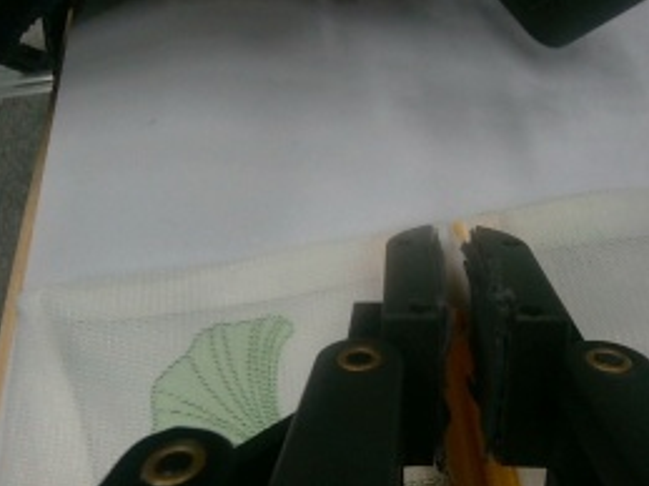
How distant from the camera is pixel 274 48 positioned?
0.173 metres

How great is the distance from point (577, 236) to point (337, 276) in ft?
0.193

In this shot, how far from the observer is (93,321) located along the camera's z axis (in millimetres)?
136

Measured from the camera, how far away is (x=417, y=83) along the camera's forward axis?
6.17 inches

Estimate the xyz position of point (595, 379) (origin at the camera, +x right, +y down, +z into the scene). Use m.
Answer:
(0.033, 0.016, 0.062)

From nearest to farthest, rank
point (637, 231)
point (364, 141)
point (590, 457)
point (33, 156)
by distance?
point (590, 457) → point (637, 231) → point (364, 141) → point (33, 156)

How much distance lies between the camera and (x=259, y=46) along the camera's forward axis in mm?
175

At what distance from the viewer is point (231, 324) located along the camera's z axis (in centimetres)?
12.9

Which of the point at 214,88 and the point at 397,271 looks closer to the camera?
the point at 397,271

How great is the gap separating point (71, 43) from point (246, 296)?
0.379 ft

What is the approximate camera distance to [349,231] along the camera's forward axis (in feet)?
0.447

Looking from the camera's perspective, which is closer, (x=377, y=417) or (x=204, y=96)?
(x=377, y=417)

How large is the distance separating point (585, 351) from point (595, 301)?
0.057 metres

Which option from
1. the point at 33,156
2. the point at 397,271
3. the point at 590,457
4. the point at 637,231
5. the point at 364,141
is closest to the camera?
the point at 590,457

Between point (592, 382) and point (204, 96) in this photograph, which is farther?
point (204, 96)

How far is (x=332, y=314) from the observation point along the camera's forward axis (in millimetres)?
125

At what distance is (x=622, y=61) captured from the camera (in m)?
0.148

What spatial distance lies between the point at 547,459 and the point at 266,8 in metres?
0.161

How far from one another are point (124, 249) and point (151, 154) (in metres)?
0.030

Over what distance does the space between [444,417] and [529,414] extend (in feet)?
0.040

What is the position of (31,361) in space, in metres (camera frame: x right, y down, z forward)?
(-0.067, 0.028, 0.135)

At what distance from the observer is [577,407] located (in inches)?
2.42

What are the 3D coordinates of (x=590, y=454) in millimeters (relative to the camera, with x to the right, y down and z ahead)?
(30, 24, 57)
